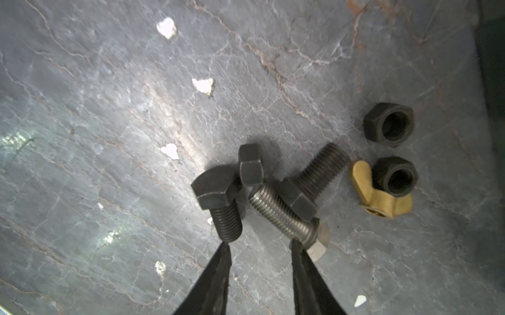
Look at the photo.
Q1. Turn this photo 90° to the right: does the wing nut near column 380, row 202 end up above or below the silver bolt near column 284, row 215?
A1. below

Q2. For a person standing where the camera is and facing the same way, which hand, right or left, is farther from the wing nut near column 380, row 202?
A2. left

